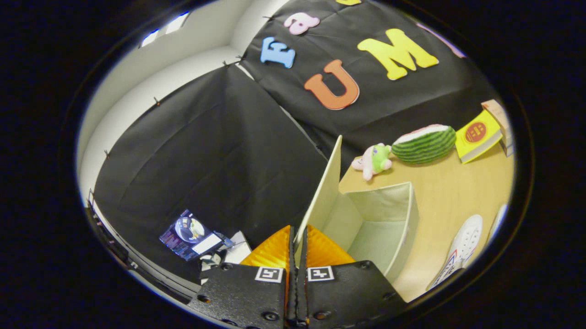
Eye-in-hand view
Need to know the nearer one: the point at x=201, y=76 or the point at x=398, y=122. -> The point at x=398, y=122
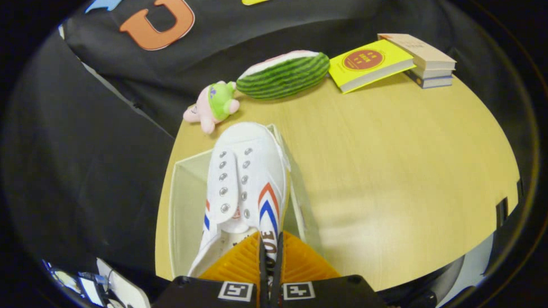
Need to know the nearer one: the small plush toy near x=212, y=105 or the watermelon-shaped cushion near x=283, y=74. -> The watermelon-shaped cushion
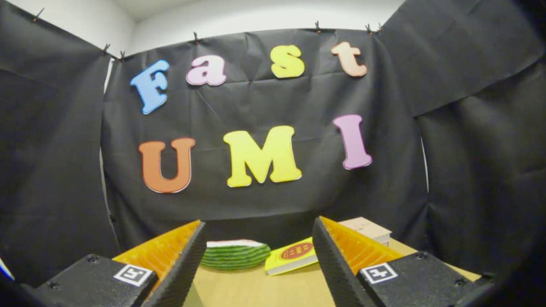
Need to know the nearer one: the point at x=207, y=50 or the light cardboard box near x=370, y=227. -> The light cardboard box near x=370, y=227
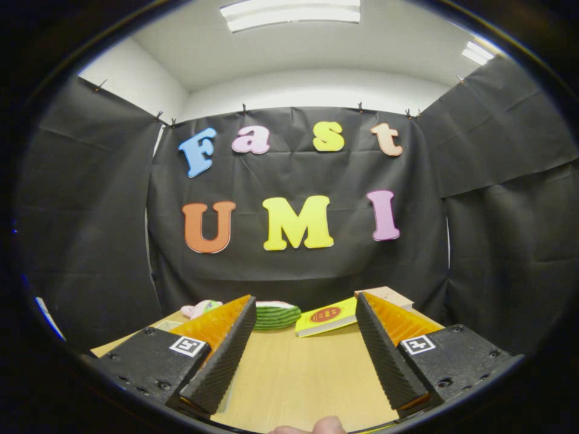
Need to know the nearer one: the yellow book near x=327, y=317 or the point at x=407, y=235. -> The yellow book near x=327, y=317
